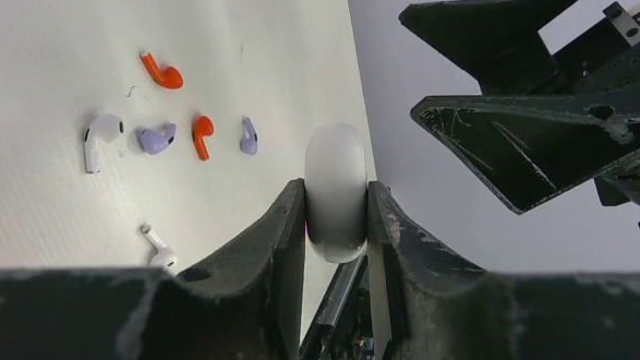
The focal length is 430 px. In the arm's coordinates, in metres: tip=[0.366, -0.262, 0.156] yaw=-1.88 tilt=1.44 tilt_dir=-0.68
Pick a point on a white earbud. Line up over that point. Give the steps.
White earbud: at (107, 127)
Where the gripper would land: (41, 207)
Error right in the image ≈ 0.020 m
Error up in the image ≈ 0.044 m
Image right, in the arm's axes = (cos(yaw), sin(yaw)) = (cos(-1.88), sin(-1.88)) = (-0.304, -0.953)
Image up, in the arm's axes = (-sin(yaw), cos(yaw)) = (0.953, -0.304)
Move = error right · image right + error up · image up = 0.020 · (-0.304, -0.953) + 0.044 · (0.953, -0.304) = (0.036, -0.032) m
New position = tip + move = (0.366, -0.262) + (0.036, -0.032) = (0.402, -0.294) m
Distance to move = √(0.036² + (-0.032)²) = 0.048 m
Lined up to begin with (within 0.02 m)? 0.048 ≥ 0.02, so no
